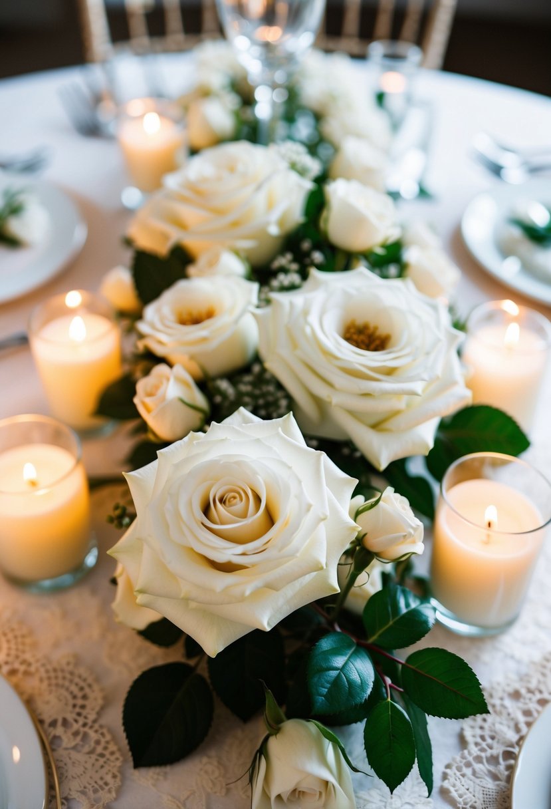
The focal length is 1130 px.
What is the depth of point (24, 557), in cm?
58.0
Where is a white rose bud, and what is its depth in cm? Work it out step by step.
Position in the image: (171, 402)
Edges: (149, 373), (190, 431)
Span in the image = √((190 − 149)² + (431 − 373)²) = 71 px
True span ≈ 3.5 cm
Distance = focal length × true span / span in the image = 1130 × 3.5 / 71 = 55.7 cm
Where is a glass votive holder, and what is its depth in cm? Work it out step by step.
Position in the image: (76, 356)
Edges: (71, 291), (82, 432)
Span in the image = √((82 − 71)² + (432 − 291)²) = 141 px
True span ≈ 8.5 cm
Distance = focal length × true span / span in the image = 1130 × 8.5 / 141 = 68.1 cm
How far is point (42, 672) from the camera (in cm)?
55.6
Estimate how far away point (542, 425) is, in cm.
69.3
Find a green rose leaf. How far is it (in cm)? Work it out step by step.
Position in the image: (167, 714)
Edges: (143, 766), (189, 666)
Span in the image = √((189 − 143)² + (766 − 666)²) = 110 px
True span ≈ 5.1 cm
Distance = focal length × true span / span in the image = 1130 × 5.1 / 110 = 52.4 cm
